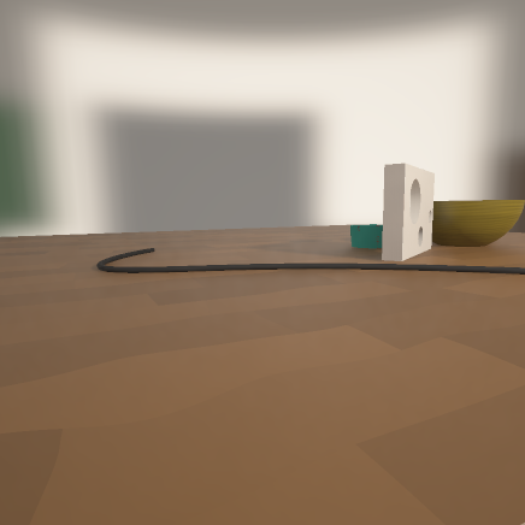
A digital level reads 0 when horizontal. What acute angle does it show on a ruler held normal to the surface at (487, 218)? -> 23°.
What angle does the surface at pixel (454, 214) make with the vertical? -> 18°.
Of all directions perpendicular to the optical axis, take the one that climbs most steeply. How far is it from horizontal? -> 82°.
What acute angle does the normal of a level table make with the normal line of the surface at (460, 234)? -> 48°.
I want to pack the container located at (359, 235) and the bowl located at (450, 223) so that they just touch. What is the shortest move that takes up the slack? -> 4 cm.
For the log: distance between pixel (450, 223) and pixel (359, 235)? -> 12 cm.
